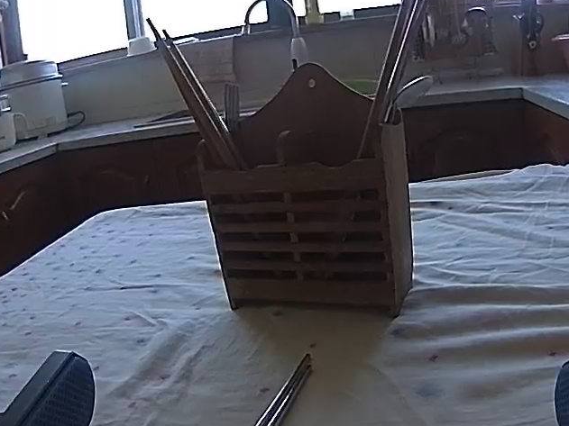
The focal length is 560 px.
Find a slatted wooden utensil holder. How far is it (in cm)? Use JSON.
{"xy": [311, 224], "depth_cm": 39.9}
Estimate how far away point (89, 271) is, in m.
0.566
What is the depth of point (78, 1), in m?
2.265
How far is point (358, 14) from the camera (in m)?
2.058
